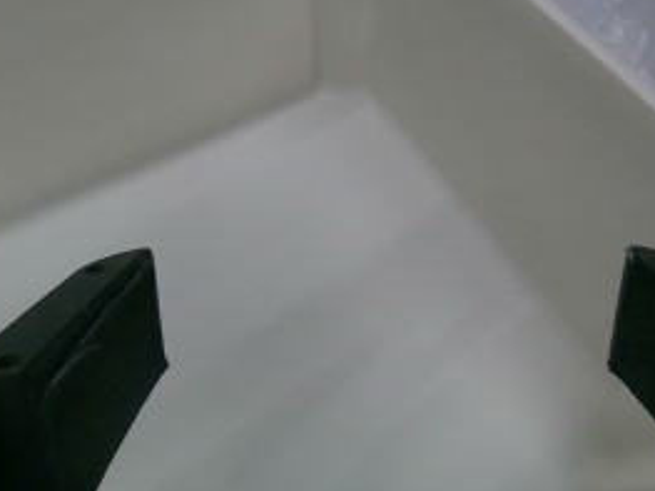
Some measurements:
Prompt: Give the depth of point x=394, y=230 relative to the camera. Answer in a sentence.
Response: Its depth is about 19.1cm.

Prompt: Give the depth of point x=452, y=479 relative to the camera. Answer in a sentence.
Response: Its depth is about 15.5cm.

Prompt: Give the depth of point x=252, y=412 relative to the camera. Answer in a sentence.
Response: Its depth is about 16.3cm.

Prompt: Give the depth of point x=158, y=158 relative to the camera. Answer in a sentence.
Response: Its depth is about 20.2cm.

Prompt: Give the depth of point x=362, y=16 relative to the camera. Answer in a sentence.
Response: Its depth is about 18.7cm.

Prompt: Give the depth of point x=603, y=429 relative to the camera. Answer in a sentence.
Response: Its depth is about 15.9cm.

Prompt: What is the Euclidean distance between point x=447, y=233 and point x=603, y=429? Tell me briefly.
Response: Around 7.8cm.

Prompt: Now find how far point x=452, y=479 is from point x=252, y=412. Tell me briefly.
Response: Somewhere around 6.1cm.

